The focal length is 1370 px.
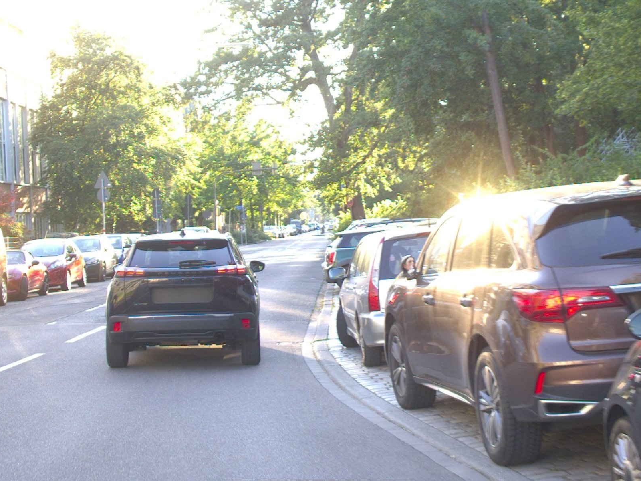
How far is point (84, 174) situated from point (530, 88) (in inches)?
1763

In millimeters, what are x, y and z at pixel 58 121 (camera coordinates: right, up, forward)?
(-14397, 6494, 75222)

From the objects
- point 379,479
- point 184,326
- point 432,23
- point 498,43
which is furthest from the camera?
point 432,23

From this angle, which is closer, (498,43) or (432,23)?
(498,43)

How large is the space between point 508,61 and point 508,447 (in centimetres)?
2662

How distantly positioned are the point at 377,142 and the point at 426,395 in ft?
208

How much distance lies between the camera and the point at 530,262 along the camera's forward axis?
812 cm

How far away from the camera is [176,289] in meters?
14.9

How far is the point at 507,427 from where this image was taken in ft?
27.5

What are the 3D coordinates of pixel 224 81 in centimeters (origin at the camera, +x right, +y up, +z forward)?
(-541, 895, 7765)

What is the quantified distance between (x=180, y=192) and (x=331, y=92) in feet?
33.7

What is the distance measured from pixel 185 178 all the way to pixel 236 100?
5.58m

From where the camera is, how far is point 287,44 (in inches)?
3007

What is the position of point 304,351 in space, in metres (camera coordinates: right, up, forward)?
(-0.21, -1.44, 18.01)

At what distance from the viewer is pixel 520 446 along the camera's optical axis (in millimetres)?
8210

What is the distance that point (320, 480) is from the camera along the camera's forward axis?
338 inches

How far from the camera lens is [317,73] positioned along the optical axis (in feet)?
257

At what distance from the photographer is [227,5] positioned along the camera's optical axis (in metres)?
79.1

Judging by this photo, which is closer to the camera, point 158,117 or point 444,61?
point 444,61

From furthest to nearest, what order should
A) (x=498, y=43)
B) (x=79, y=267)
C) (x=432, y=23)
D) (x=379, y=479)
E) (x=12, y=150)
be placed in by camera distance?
(x=12, y=150) > (x=79, y=267) > (x=432, y=23) > (x=498, y=43) > (x=379, y=479)

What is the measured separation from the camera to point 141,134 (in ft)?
251

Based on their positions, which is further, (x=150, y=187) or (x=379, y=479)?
(x=150, y=187)

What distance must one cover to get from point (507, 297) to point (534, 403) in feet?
2.23
